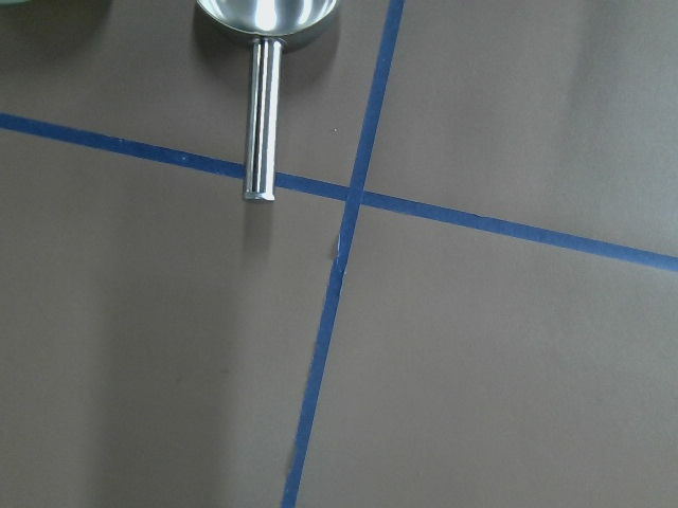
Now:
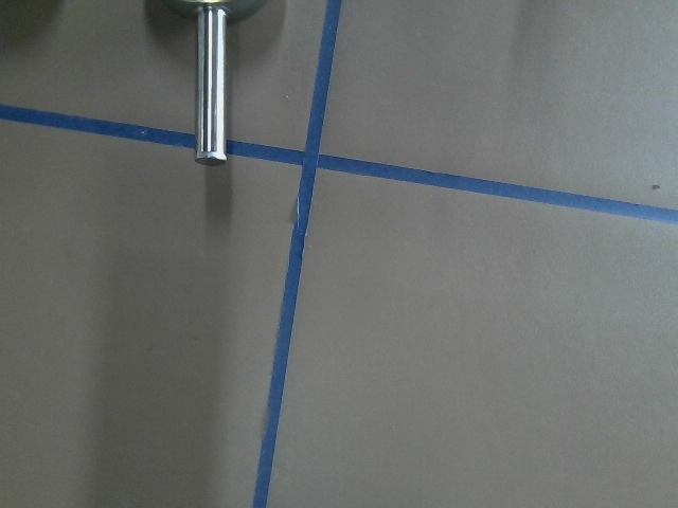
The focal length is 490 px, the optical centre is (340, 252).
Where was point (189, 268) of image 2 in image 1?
[223, 300]
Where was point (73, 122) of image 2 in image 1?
[112, 143]
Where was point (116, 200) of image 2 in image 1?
[152, 226]
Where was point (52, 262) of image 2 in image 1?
[83, 287]
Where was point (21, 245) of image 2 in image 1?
[52, 267]
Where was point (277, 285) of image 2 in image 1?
[312, 322]
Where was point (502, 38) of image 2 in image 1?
[560, 81]
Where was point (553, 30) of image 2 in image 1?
[613, 75]
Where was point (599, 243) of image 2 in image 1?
[642, 298]
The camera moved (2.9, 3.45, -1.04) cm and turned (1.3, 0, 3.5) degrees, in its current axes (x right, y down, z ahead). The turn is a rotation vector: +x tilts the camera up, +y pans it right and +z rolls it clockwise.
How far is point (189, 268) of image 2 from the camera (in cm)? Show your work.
Match in image 1: (223, 300)
Lens distortion: small
With the camera's turn undone = (223, 300) rotated by (-1.3, 0, -3.5) degrees = (226, 318)
Parallax in y = 318 - 268 = 50 px
Pixels from centre = 318 - 252 = 66 px
Depth = (focal length * move down - pixels from centre * move ahead) / parallax = (490 * 3.45 - 66 * (-1.04)) / 50 = (1690.5 - (-68.64)) / 50 = 1759.14 / 50 = 35.2 cm
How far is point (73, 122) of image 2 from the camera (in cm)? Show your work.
Match in image 1: (112, 143)
Lens distortion: small
With the camera's turn undone = (112, 143) rotated by (-1.3, 0, -3.5) degrees = (107, 169)
Parallax in y = 169 - 122 = 47 px
Pixels from centre = 169 - 252 = -83 px
Depth = (focal length * move down - pixels from centre * move ahead) / parallax = (490 * 3.45 - (-83) * (-1.04)) / 47 = (1690.5 - 86.32) / 47 = 1604.18 / 47 = 34.1 cm
